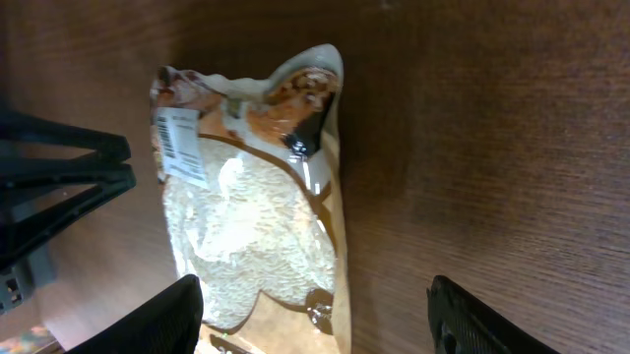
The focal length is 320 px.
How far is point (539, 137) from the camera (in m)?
0.092
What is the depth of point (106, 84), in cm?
25.4
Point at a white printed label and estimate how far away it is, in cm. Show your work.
Location: (173, 119)
Endpoints: (175, 108), (183, 178)
Apparent size = sqrt((183 - 175)^2 + (178 - 108)^2) = 70 px
True size: about 3.7 cm
Depth = focal length * true size / apparent size = 320 * 3.7 / 70 = 16.9 cm
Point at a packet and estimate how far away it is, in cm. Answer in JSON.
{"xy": [246, 136], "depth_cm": 13.3}
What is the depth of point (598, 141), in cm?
8.5
